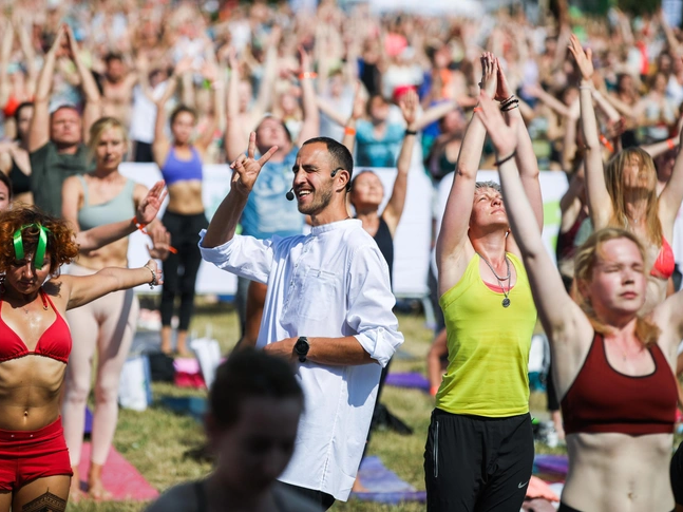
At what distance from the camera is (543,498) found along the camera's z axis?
1123cm

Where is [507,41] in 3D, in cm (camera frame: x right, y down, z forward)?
(313, -404, 3575)

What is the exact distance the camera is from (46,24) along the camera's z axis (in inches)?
1390

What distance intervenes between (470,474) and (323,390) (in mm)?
722

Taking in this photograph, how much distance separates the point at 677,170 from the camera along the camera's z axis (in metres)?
10.8

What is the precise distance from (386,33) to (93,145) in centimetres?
2495

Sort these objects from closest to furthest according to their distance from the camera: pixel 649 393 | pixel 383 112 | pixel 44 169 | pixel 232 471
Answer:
1. pixel 232 471
2. pixel 649 393
3. pixel 44 169
4. pixel 383 112

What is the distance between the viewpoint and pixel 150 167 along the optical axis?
21.7 m

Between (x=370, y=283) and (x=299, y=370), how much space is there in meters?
0.47

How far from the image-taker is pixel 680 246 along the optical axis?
18527mm

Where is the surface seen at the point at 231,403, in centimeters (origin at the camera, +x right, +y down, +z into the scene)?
(-27, 36, 467)

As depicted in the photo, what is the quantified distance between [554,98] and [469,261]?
14.8 metres

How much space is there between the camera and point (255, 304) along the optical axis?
11.7m

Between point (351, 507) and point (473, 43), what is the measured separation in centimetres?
2619

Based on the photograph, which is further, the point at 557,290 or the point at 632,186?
the point at 632,186

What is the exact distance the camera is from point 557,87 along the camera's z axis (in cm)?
2648

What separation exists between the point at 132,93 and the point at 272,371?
22520 mm

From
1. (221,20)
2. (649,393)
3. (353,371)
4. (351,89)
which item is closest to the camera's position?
(649,393)

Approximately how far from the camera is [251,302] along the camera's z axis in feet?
38.6

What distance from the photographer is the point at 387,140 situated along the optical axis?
2324cm

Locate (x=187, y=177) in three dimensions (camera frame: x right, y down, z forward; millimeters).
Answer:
(-1543, -782, 18941)

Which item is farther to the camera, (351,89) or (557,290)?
(351,89)

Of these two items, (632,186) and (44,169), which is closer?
(632,186)
